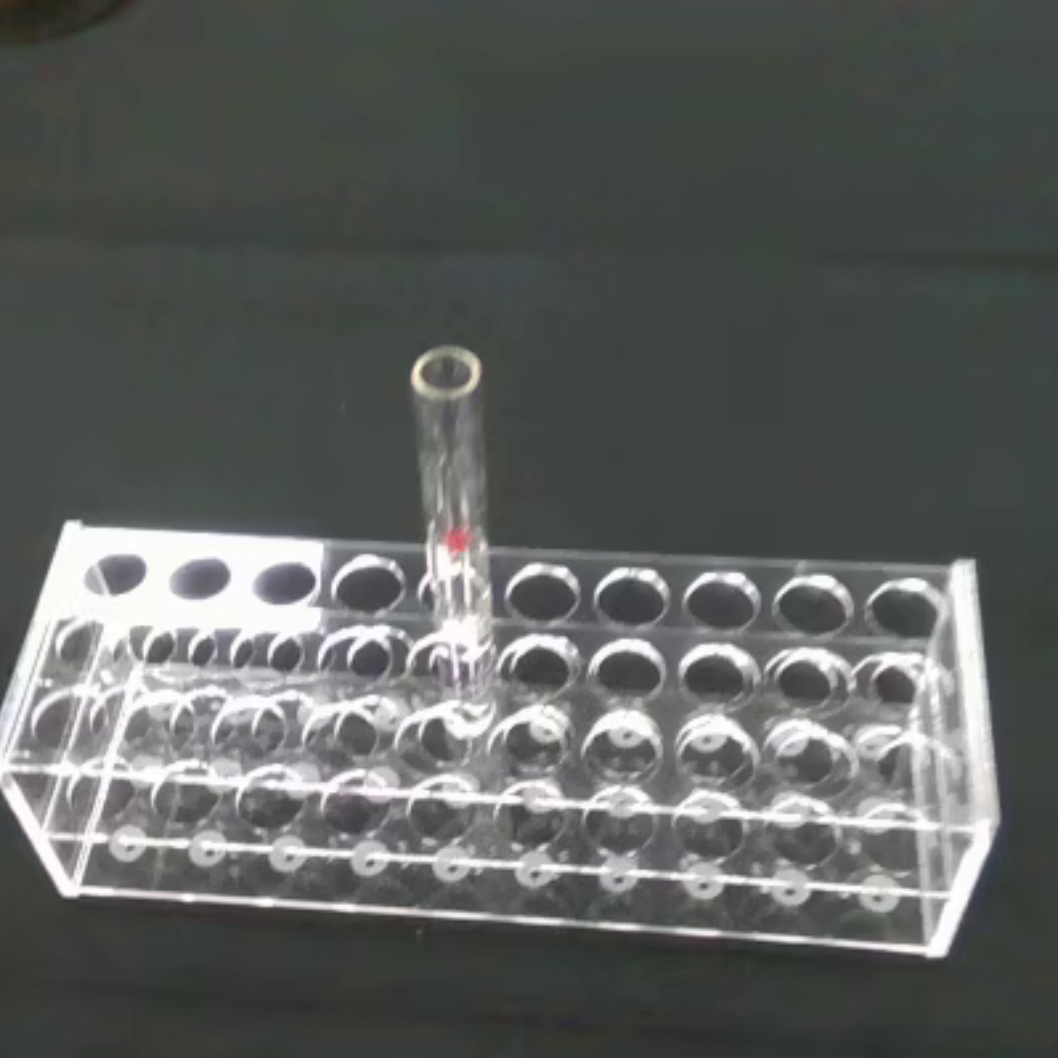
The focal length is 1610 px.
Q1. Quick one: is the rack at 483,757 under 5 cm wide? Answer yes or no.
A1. No

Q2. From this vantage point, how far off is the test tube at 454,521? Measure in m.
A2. Somewhere near 0.404 m.

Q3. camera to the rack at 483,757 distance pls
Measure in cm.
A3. It's 42.8 cm away.

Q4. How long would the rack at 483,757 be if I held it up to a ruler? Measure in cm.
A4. I make the rack at 483,757 about 24.8 cm.

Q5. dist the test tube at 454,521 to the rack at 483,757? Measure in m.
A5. I get 0.066 m.

